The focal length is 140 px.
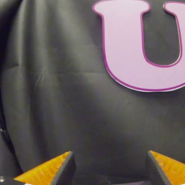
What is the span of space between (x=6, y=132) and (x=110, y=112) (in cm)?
28.8

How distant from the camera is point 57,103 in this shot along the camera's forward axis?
334 millimetres

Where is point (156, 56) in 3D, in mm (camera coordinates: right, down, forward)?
(150, -100, 306)

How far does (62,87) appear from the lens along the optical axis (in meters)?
0.334

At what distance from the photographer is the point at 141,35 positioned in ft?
0.996

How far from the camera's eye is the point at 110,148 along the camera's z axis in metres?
0.329

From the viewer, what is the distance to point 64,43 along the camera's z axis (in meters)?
0.333

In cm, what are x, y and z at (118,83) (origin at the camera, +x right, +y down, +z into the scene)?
(6.0, -2.5, 32.2)

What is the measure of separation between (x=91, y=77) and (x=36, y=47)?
170 millimetres

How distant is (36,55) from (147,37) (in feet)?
0.904

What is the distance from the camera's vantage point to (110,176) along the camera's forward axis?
0.333m

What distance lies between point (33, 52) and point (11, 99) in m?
0.142

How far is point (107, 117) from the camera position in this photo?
32.8 cm

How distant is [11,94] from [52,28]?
21.6 cm

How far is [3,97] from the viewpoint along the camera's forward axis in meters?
0.313

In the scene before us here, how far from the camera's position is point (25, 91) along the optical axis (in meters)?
0.316

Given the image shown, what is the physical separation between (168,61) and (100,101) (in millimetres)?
198

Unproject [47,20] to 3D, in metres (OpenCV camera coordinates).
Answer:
(-0.132, -0.224, 0.333)
